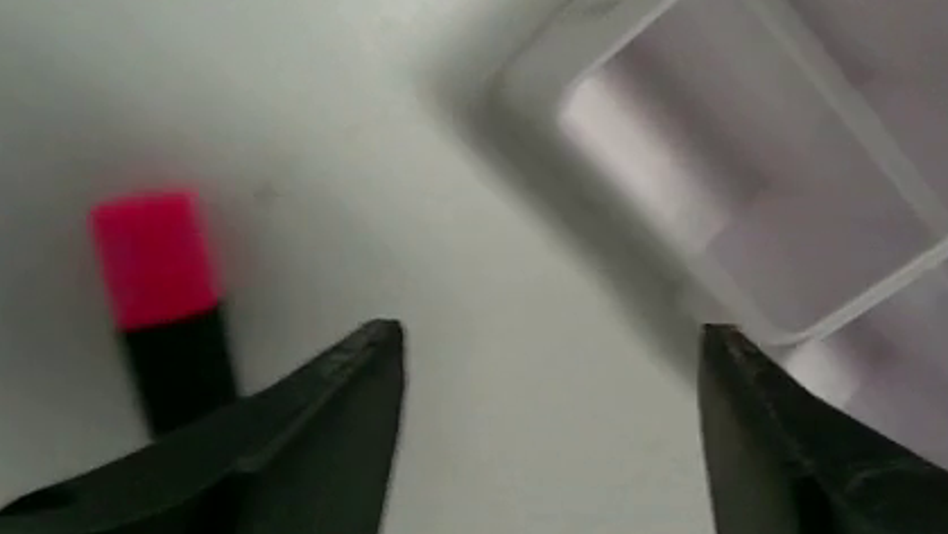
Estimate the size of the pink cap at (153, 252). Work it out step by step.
Real size ≈ 3.5 cm
Opposite edges: (139, 196), (171, 323)
Apparent size = sqrt((171 - 139)^2 + (323 - 196)^2) = 131 px
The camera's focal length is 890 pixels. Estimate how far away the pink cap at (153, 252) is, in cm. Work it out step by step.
Depth = focal length * real size / apparent size = 890 * 3.5 / 131 = 23.8 cm
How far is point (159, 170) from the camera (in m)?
0.24
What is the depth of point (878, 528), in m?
0.06
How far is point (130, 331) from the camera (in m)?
0.24
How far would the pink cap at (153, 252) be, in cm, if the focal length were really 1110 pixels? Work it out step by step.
Depth = focal length * real size / apparent size = 1110 * 3.5 / 131 = 29.7 cm
